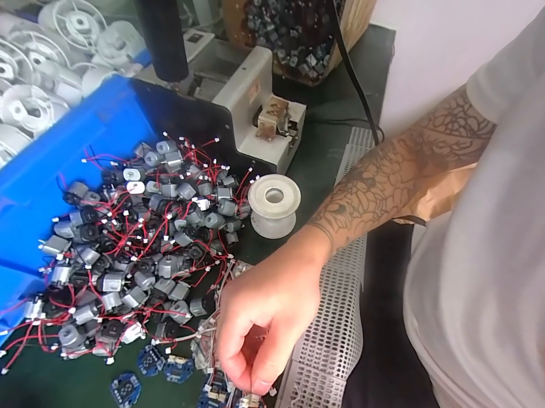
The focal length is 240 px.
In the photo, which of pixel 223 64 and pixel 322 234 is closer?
pixel 322 234

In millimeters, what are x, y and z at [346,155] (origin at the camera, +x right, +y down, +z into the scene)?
(128, -84, 418)

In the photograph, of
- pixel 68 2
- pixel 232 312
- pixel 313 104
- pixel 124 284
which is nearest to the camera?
pixel 232 312

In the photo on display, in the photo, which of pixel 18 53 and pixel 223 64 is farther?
pixel 223 64

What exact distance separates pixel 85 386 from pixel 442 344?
386mm

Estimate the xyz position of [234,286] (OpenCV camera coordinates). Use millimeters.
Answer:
(-33, 71, 211)

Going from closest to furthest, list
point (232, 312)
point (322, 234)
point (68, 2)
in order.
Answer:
point (232, 312) < point (322, 234) < point (68, 2)

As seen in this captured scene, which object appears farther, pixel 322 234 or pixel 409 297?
pixel 409 297

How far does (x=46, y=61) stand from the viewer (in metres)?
0.268

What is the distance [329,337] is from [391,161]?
0.222 metres

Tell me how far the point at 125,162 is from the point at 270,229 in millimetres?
211

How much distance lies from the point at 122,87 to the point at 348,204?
29.4 centimetres

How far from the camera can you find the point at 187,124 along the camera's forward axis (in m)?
0.316

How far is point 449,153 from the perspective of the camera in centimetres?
27.8

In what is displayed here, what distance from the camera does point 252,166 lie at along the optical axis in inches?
12.73

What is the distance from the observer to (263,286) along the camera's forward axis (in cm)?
19.7

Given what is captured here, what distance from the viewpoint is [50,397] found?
245mm

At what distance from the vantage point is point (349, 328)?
28.1cm

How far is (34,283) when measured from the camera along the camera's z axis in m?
0.262

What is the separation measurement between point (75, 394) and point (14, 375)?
73 mm

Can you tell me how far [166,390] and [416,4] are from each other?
0.978m

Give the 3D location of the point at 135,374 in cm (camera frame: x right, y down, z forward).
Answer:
(-14.4, 17.9, 25.5)

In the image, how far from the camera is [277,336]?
19.2cm
